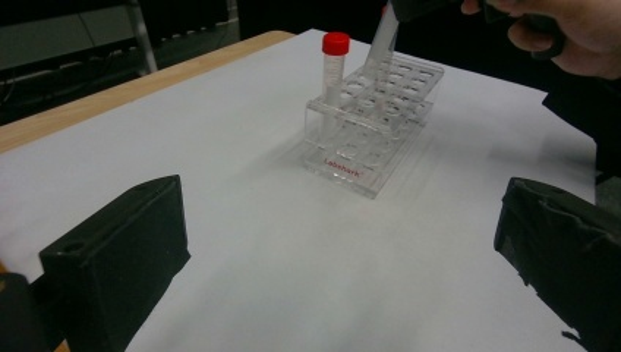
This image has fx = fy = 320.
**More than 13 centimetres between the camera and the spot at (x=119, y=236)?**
No.

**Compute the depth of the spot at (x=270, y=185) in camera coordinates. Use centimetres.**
Roughly 30.2 centimetres.

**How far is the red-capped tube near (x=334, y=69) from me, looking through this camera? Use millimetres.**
Roughly 253 millimetres.

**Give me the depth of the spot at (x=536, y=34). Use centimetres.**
Roughly 25.7 centimetres.

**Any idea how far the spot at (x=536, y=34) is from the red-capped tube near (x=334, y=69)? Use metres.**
Roughly 0.168 metres.

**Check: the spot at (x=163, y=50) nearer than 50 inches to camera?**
No.

